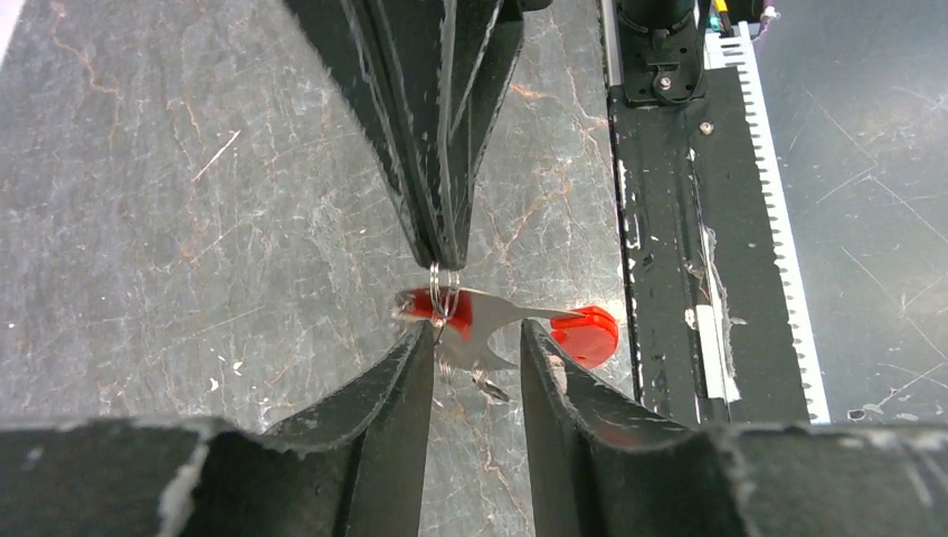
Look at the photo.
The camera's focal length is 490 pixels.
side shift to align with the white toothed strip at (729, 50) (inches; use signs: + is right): +9.1
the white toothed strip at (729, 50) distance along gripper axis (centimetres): 35.0
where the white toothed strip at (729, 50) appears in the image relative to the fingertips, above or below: above
